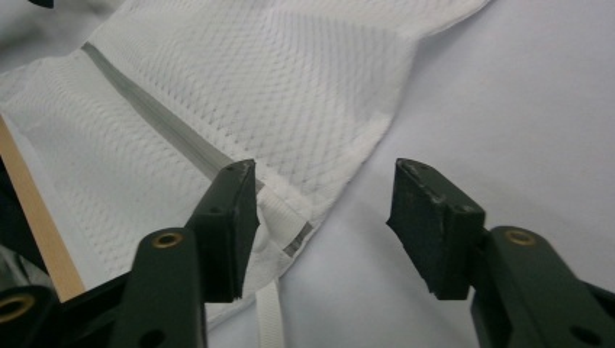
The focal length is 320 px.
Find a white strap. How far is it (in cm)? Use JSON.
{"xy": [269, 319], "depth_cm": 13.4}
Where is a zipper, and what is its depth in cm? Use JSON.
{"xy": [158, 123], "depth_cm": 21.0}
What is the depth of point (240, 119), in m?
0.186
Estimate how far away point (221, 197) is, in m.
0.078
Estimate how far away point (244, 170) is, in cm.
9.5
